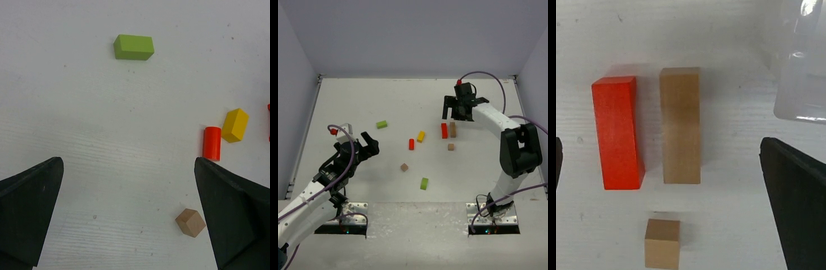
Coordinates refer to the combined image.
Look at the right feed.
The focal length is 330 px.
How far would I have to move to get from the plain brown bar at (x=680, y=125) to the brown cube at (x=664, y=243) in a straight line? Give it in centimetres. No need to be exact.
Roughly 9 centimetres.

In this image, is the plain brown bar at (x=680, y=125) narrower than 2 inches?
Yes

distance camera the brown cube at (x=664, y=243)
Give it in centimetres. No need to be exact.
Depth: 23 centimetres.

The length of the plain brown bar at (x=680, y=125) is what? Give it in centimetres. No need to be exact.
Roughly 8 centimetres at its longest.

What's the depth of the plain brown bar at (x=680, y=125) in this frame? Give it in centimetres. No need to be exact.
About 21 centimetres from the camera.

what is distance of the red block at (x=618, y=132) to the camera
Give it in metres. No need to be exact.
Close to 0.21 metres.

